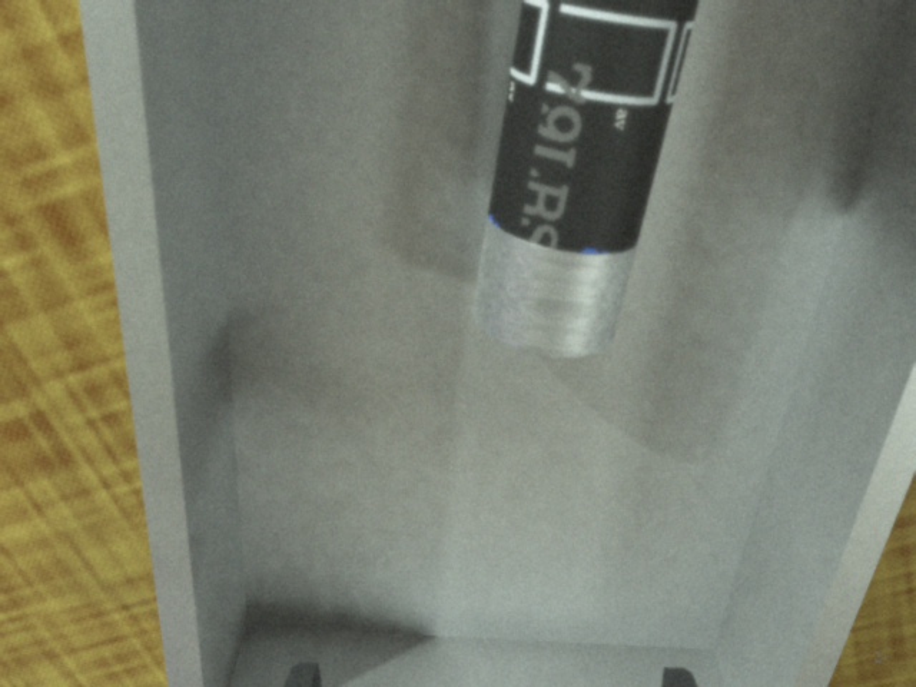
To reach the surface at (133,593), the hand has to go left.
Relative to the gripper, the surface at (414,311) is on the left.
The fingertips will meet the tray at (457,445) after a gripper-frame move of 6 millimetres to the left, 7 millimetres up and 43 millimetres forward.
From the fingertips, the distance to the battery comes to 67 millimetres.
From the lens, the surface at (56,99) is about 119 millimetres away.
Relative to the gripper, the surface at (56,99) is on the left.
